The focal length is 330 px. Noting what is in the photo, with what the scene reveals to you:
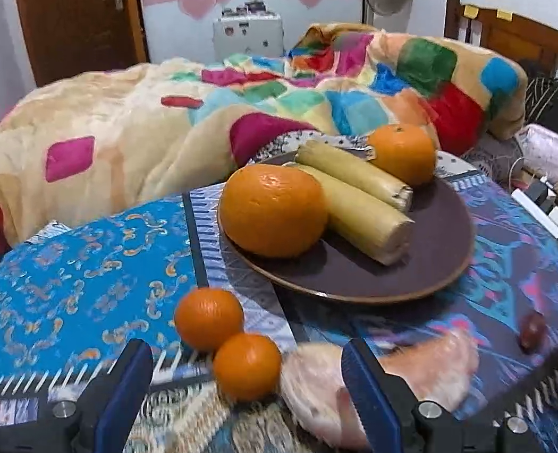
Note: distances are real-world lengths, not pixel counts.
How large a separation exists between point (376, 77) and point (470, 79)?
0.260 meters

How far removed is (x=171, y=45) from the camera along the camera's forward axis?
66.20 inches

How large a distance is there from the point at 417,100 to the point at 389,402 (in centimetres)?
65.6

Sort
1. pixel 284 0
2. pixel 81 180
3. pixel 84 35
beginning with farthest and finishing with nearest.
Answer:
1. pixel 84 35
2. pixel 284 0
3. pixel 81 180

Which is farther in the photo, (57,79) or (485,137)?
(57,79)

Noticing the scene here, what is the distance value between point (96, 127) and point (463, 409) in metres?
0.606

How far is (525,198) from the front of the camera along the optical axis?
559 mm

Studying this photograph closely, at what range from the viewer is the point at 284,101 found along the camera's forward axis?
1.902 ft

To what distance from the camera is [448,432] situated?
0.060 metres

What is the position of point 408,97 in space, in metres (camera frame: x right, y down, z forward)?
(0.267, -0.265, 0.595)

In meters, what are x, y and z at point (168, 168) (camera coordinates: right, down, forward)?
(-0.154, -0.085, 0.439)

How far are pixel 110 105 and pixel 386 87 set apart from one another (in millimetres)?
610

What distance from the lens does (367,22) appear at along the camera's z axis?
1727mm

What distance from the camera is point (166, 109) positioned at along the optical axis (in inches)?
20.31

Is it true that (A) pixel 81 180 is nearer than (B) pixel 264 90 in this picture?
Yes

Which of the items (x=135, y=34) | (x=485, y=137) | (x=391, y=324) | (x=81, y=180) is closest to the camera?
(x=391, y=324)

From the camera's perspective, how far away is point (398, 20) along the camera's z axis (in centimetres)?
163.0

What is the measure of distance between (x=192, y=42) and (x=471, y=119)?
5.629 ft

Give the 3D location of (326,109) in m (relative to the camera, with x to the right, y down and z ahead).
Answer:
(0.085, -0.205, 0.544)

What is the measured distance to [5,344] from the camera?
158mm

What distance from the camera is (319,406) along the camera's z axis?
0.116 metres

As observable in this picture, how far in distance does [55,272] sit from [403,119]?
0.587 metres

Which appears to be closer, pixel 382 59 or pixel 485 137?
pixel 485 137
